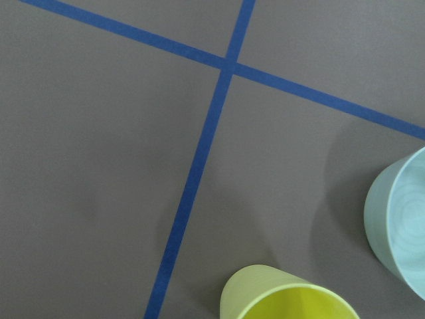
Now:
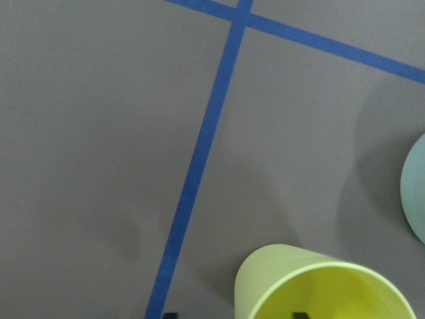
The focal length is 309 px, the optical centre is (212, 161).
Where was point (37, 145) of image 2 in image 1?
[47, 174]
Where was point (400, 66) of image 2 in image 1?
[364, 110]
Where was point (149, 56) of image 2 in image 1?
[148, 98]
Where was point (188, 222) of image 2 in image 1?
[180, 244]
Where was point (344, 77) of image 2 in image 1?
[317, 119]
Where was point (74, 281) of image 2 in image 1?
[77, 297]
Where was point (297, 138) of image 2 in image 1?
[276, 171]
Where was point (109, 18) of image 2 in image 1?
[114, 64]
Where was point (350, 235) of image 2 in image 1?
[321, 256]
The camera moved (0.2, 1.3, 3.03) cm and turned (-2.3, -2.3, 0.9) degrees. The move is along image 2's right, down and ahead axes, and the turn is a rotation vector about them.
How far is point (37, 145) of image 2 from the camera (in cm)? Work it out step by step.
Match in image 1: (47, 174)
Lens distortion: small
Without the rotation = (47, 174) rotated by (2.3, 2.3, -0.9) degrees = (63, 164)
Parallax in x = 63 - 37 = 26 px
Pixels from centre = 63 - 212 = -149 px
Depth = (focal length * move right - pixels from centre * move ahead) / parallax = (309 * 0.2 - (-149) * 3.03) / 26 = (61.8 - (-451.47)) / 26 = 513.27 / 26 = 19.7 cm
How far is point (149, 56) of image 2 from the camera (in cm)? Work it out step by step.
Match in image 1: (148, 98)
Lens distortion: small
Without the rotation = (148, 98) rotated by (2.3, 2.3, -0.9) degrees = (159, 86)
Parallax in y = 86 - 56 = 30 px
Pixels from centre = 86 - 161 = -75 px
Depth = (focal length * move down - pixels from centre * move ahead) / parallax = (309 * 1.3 - (-75) * 3.03) / 30 = (401.7 - (-227.25)) / 30 = 628.95 / 30 = 21.0 cm
